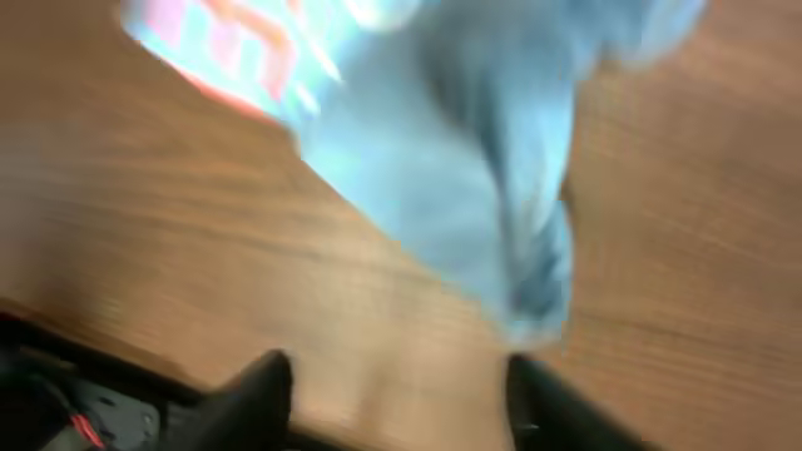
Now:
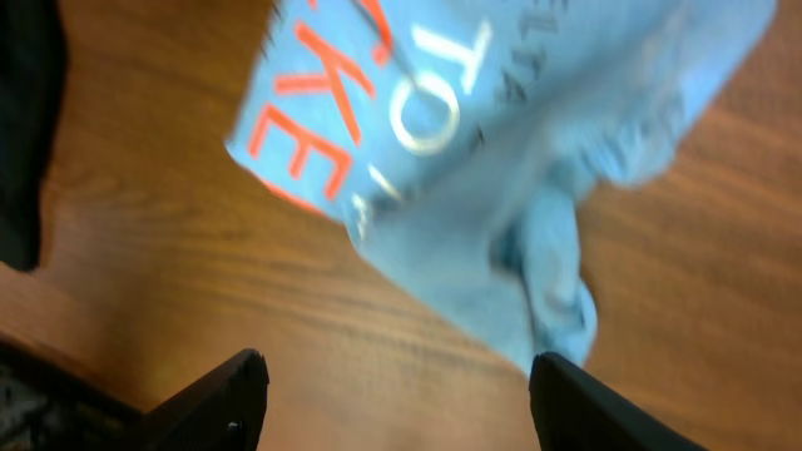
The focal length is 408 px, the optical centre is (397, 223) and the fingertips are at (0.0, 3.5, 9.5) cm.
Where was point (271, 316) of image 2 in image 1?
[223, 243]
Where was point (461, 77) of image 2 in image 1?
out of view
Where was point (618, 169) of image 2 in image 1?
[628, 29]
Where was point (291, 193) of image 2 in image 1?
[220, 88]
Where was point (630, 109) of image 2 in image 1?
out of view
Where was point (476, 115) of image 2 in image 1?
out of view
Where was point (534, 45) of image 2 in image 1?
out of view
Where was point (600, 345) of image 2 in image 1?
[587, 255]
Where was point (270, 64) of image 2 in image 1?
out of view
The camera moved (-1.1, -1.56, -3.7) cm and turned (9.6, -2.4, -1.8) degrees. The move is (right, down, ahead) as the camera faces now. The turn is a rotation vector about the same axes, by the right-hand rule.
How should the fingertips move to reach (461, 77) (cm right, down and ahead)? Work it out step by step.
Same point in image 1: out of view, so can't triangulate
Depth ~ 18.8 cm
Right of the camera = (x - centre x) * depth / focal length = (461 - 397) * 18.8 / 408 = 2.9 cm
Down from the camera = (y - centre y) * depth / focal length = (77 - 223) * 18.8 / 408 = -6.7 cm
Offset = (right, down, depth) - fingertips = (2.9, -6.7, 18.8) - (0.0, 3.5, 9.5) = (2.9, -10.2, 9.3) cm
Would the fingertips close on that exact spot? no
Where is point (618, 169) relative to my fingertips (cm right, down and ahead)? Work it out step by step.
Same point in image 1: (628, 29)
Lens distortion: small
Corrected for the turn = (628, 29) rotated by (-9.6, 2.4, 1.8) degrees = (641, 111)
Shift in y = 111 - 169 = -58 px
Pixels from centre = 111 - 223 = -112 px
Depth = (focal length * move down - pixels from centre * move ahead) / shift = (408 * (-1.56) - (-112) * (-3.7)) / (-58) = (-636.48 - 414.4) / (-58) = -1050.88 / (-58) = 18.1 cm
Right of the camera = (x - centre x) * depth / focal length = (618 - 397) * 18.1 / 408 = 9.8 cm
Down from the camera = (y - centre y) * depth / focal length = (169 - 223) * 18.1 / 408 = -2.4 cm
Offset = (right, down, depth) - fingertips = (9.8, -2.4, 18.1) - (0.0, 3.5, 9.5) = (9.8, -5.9, 8.6) cm
Would the fingertips close on that exact spot? no
